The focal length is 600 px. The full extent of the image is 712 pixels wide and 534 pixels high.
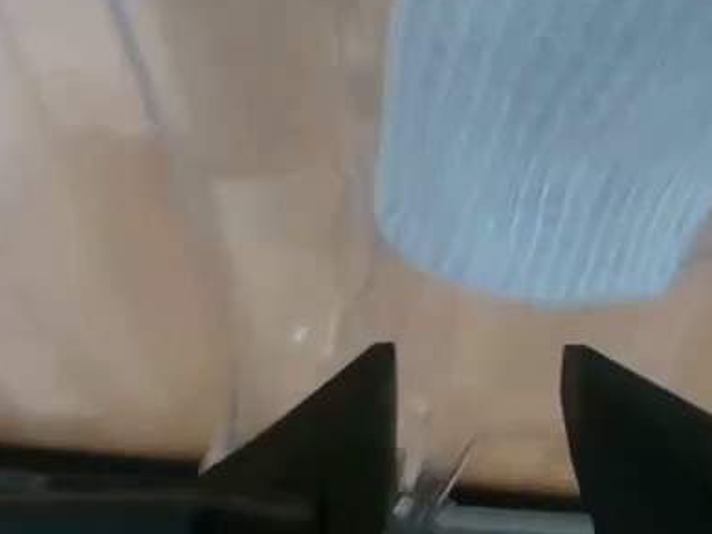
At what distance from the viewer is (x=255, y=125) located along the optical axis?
0.663 feet

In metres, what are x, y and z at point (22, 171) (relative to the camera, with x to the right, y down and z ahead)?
(-0.121, -0.035, 0.235)

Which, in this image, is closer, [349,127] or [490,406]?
[349,127]

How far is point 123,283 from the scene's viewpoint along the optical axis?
0.873 ft

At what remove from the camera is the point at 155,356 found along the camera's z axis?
0.976ft

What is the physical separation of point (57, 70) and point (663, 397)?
0.202 meters

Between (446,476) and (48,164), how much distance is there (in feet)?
0.781

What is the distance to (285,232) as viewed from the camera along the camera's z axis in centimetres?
23.0

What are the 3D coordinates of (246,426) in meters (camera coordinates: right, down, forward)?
(-0.056, 0.084, 0.322)

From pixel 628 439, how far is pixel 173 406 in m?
0.283

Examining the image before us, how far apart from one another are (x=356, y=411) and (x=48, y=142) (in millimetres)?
190

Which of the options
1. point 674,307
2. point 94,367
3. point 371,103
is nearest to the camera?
point 371,103

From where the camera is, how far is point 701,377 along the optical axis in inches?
9.37

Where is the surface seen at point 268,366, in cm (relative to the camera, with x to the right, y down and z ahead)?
(-4.0, 4.7, 28.6)

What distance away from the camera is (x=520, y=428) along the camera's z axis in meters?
0.284

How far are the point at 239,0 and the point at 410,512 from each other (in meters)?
0.263

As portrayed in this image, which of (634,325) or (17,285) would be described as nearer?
(634,325)

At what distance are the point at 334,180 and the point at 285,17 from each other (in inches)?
2.18

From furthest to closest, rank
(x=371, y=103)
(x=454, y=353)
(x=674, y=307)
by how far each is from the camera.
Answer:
1. (x=454, y=353)
2. (x=674, y=307)
3. (x=371, y=103)

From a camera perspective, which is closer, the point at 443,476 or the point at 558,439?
the point at 558,439

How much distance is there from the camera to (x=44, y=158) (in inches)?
9.03

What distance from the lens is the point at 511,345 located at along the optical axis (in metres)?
0.247

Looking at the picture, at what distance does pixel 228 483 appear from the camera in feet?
0.204
